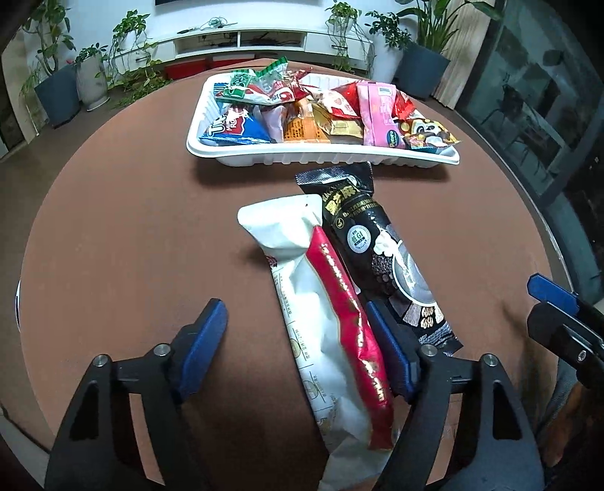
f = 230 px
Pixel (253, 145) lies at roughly 170mm from the camera.
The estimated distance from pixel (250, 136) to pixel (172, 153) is 97mm.
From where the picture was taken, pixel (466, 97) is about 1719mm away.
